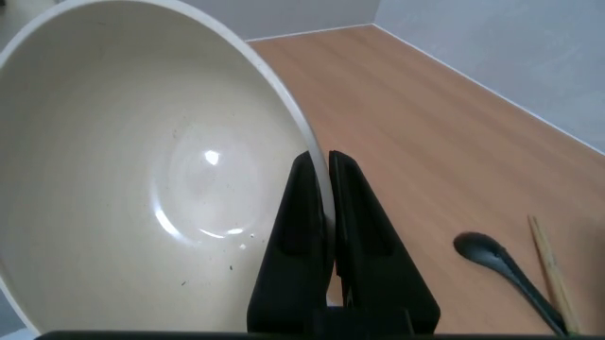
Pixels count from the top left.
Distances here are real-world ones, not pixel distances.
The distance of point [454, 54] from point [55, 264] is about 772mm.
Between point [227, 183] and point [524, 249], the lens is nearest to point [227, 183].
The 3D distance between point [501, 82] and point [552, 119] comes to 116mm.
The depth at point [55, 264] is 142mm.
